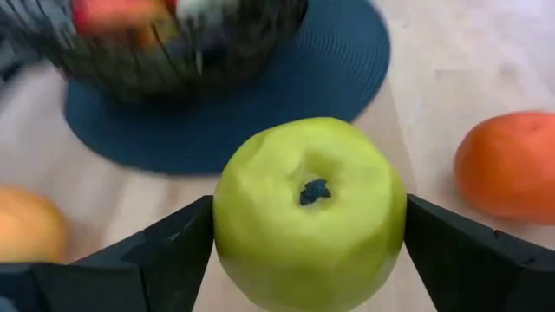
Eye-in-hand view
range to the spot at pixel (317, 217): 81 millimetres
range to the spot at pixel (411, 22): 333 millimetres
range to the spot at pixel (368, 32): 321 millimetres
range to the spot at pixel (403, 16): 342 millimetres
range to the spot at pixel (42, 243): 173 millimetres
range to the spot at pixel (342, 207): 82 millimetres
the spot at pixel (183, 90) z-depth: 241 millimetres
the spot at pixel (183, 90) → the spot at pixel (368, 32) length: 219 millimetres
